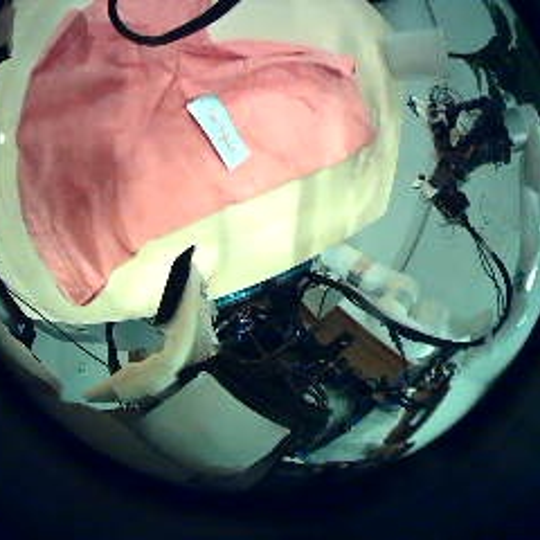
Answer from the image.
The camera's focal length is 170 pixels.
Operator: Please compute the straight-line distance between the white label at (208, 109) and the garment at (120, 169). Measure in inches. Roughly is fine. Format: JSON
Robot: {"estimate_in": 4}
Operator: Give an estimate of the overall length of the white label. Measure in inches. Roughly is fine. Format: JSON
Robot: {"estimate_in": 4}
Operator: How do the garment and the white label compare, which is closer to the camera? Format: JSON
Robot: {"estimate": "garment"}
